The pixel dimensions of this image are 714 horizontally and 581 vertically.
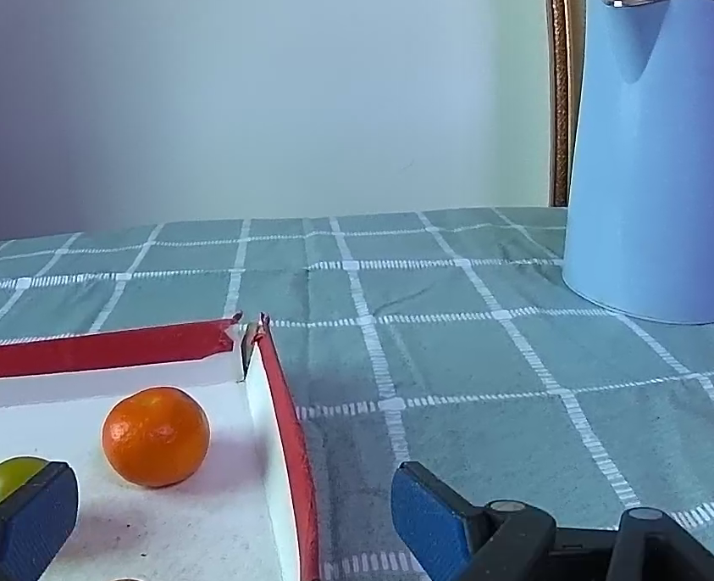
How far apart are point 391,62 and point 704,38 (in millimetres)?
735

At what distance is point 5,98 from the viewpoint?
1.137 meters

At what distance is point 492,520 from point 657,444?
212 millimetres

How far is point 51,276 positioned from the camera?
0.492m

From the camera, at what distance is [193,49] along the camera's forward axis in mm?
1066

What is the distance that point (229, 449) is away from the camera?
266mm

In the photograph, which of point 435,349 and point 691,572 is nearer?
point 691,572

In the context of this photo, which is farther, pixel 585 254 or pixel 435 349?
pixel 585 254

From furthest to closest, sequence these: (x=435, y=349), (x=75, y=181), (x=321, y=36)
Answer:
(x=75, y=181), (x=321, y=36), (x=435, y=349)

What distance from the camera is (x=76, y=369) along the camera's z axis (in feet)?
0.984

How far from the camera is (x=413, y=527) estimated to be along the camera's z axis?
120 mm

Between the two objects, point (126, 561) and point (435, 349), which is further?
point (435, 349)

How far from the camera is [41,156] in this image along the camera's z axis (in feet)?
3.853

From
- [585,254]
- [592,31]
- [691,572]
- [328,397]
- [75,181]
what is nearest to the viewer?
[691,572]

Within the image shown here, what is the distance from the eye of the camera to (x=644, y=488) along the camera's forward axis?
24.1 centimetres

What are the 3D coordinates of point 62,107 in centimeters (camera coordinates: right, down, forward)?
(-57.4, -37.6, 113.2)

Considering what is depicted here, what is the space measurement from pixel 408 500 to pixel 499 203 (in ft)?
3.279

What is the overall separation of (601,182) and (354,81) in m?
0.706

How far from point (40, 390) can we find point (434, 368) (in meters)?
0.210

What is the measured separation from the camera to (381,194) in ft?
3.646

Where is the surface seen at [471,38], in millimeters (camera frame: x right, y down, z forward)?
(203, -415, 990)

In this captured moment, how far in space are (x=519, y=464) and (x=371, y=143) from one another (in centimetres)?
88.6

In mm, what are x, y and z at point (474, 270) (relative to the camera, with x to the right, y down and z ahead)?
(92, -15, 491)
